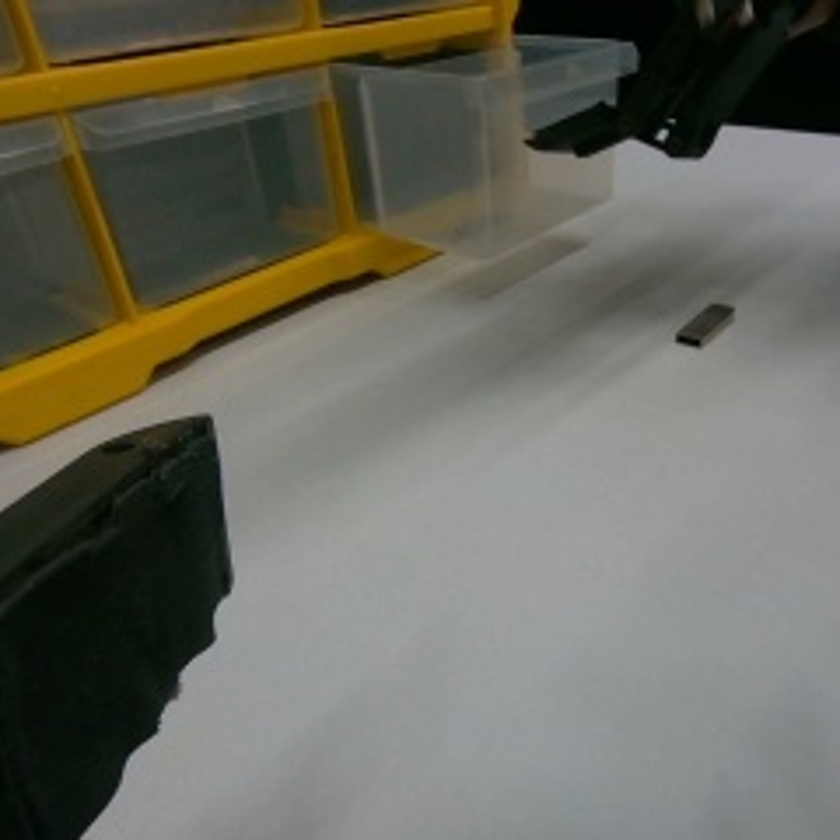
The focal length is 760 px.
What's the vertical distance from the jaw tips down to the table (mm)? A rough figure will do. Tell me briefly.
To bring its tips level with the table, the hand must descend 79 mm.
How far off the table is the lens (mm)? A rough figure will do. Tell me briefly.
The lens's height over the table is 145 mm.
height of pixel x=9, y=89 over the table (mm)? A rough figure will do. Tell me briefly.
Measured up from the table, pixel x=9, y=89 is at 115 mm.
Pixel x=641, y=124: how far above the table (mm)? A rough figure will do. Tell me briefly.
Relative to the table, the height of pixel x=641, y=124 is 86 mm.
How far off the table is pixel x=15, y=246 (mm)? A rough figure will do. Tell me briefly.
Pixel x=15, y=246 is 65 mm above the table.
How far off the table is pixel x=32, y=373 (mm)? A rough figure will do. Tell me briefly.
Relative to the table, the height of pixel x=32, y=373 is 24 mm.
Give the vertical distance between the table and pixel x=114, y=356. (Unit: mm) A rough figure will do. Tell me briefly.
Measured up from the table, pixel x=114, y=356 is at 19 mm.
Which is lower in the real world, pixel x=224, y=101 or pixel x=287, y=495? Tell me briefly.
Of pixel x=224, y=101 and pixel x=287, y=495, pixel x=287, y=495 is lower.
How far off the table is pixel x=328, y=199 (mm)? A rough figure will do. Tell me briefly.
Pixel x=328, y=199 is 45 mm above the table.
